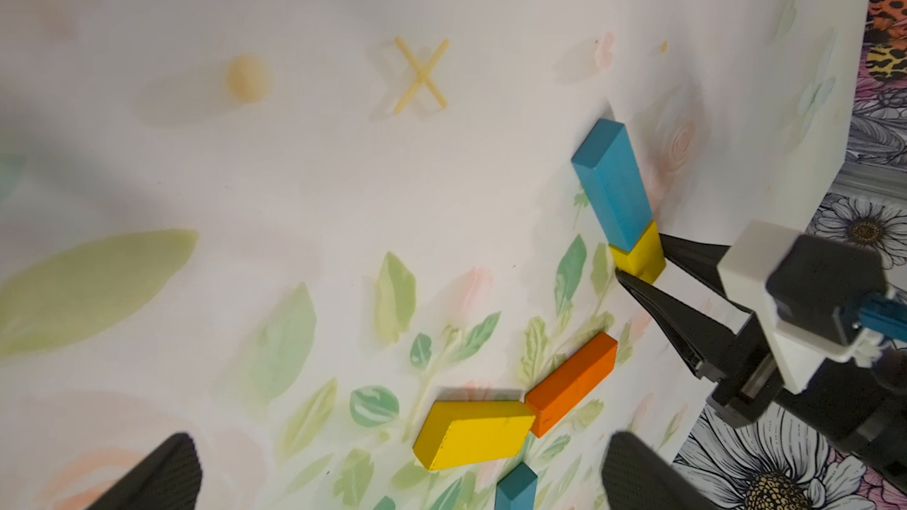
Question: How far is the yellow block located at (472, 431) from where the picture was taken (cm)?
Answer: 23.1

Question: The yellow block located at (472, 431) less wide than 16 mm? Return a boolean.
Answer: False

